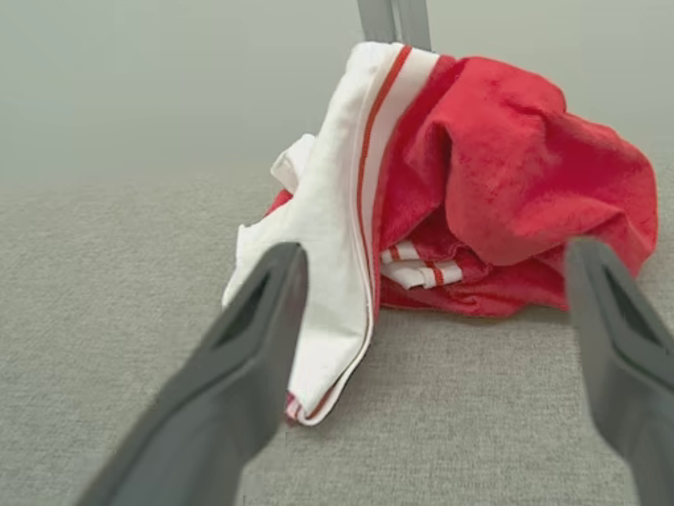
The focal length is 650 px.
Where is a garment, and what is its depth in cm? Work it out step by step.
Position in the image: (449, 175)
Edges: (353, 51), (477, 315)
Apparent span = √((477 − 353)² + (315 − 51)²) = 292 px
Actual span ≈ 12.4 cm
Distance from the camera = focal length × actual span ÷ apparent span = 650 × 12.4 ÷ 292 = 27.6 cm
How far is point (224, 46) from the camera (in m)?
0.79
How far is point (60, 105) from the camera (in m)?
0.87
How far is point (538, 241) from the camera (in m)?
0.25
